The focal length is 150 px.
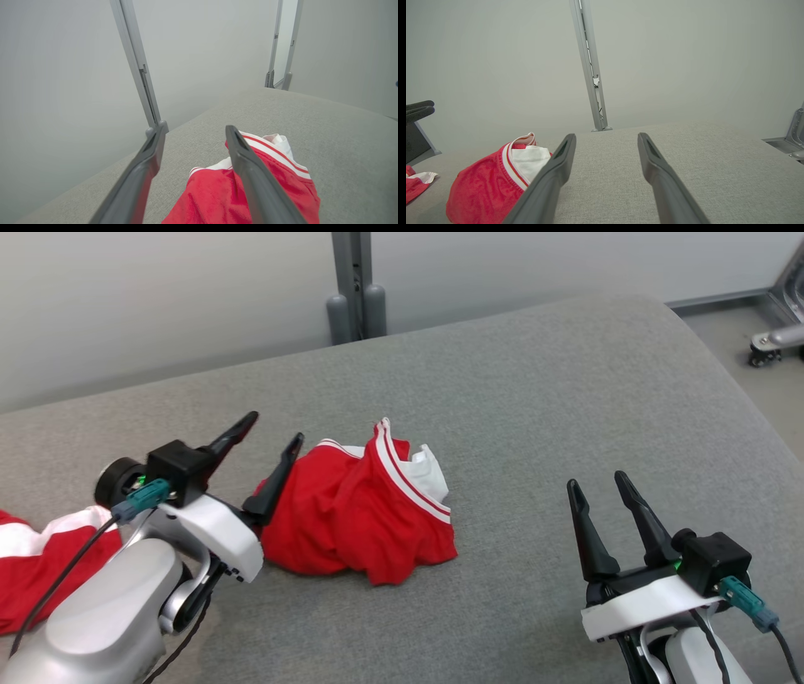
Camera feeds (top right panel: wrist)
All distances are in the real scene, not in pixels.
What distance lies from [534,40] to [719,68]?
0.79 m

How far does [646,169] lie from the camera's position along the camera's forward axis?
0.282 feet

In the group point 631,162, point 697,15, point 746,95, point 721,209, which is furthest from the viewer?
point 746,95

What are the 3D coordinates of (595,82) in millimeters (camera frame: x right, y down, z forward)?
(-41, -129, 697)

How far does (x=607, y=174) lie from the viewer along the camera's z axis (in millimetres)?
285

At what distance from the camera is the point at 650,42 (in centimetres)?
62.8

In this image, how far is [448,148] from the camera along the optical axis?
0.82m

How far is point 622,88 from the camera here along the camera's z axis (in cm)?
70.4

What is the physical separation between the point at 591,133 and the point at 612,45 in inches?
15.14

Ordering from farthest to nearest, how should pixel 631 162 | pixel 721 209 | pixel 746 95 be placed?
1. pixel 746 95
2. pixel 631 162
3. pixel 721 209

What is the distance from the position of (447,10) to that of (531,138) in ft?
2.46

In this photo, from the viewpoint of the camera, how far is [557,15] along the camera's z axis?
0.59 meters

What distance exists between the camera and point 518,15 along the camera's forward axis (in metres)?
0.59

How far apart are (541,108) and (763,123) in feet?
3.59

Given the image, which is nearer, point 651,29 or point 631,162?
point 631,162

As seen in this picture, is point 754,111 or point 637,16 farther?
point 754,111

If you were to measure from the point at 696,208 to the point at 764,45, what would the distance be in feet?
2.89

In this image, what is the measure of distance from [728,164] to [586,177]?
0.860 feet

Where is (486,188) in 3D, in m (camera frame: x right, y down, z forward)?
(-0.152, 0.100, 0.191)

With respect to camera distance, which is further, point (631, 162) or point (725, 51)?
point (725, 51)

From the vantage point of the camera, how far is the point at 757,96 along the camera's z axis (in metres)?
0.68

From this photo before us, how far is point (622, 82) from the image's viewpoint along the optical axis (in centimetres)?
69.5

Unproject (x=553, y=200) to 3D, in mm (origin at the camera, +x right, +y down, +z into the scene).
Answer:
(-23, 41, 69)
